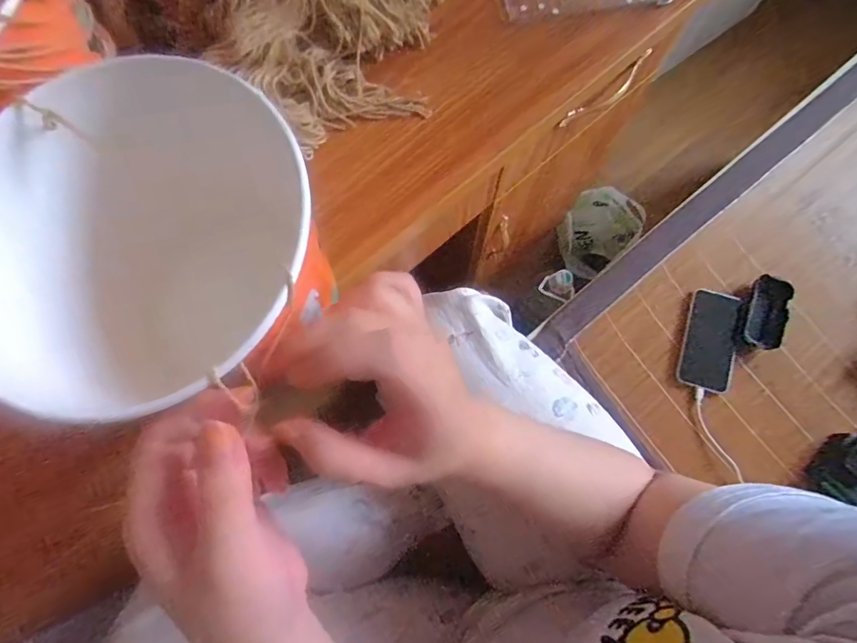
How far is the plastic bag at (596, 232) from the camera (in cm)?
101.1
